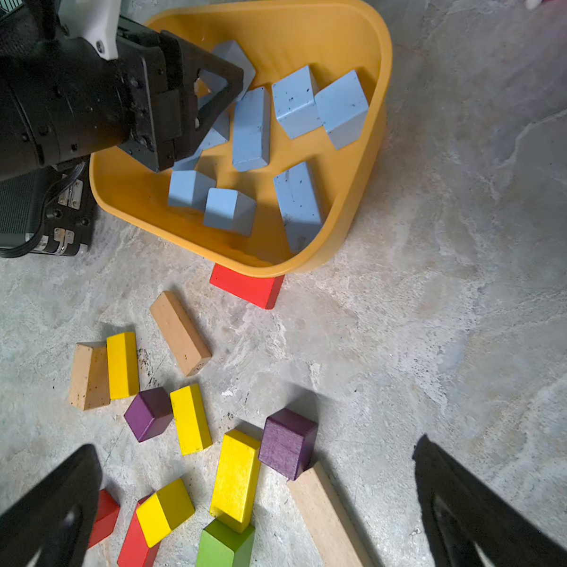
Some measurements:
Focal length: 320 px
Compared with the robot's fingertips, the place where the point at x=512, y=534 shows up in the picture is lower.
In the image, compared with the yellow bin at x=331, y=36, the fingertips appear lower.
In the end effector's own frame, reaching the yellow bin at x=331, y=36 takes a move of 5 cm right, 13 cm up and 20 cm forward.
